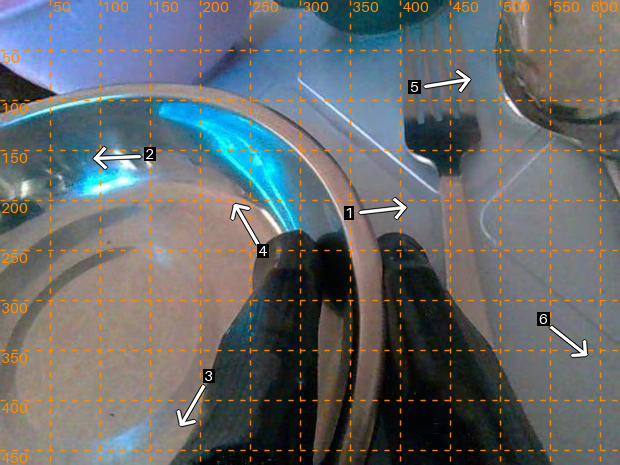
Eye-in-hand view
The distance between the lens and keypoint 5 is 13.4 centimeters.
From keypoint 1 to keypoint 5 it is 5.2 centimeters.
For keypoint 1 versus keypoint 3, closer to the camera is keypoint 3.
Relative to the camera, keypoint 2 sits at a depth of 13.8 centimeters.
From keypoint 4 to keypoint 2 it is 5.4 centimeters.
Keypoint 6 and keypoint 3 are 10.2 centimeters apart.
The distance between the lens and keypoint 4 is 13.2 centimeters.
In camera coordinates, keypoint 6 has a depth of 9.1 centimeters.
